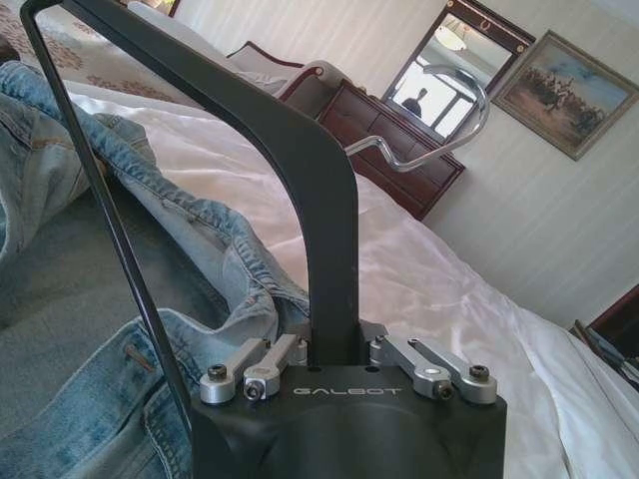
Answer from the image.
Does the spot at pixel (x=458, y=165) appear closer to the camera than the spot at pixel (x=216, y=20) in this picture? Write 1 for yes and 0 for no.
1
How far is the spot at pixel (x=548, y=257) from where the picture was taken?
around 3.20 meters
depth of the spot at pixel (x=267, y=194)
around 0.81 meters
Is it the case that the spot at pixel (x=426, y=186) is closer to the camera than the spot at pixel (x=60, y=390)? Write 1 for yes and 0 for no.
0
At what distance from the camera does the spot at pixel (x=406, y=100) appear?
around 3.33 meters
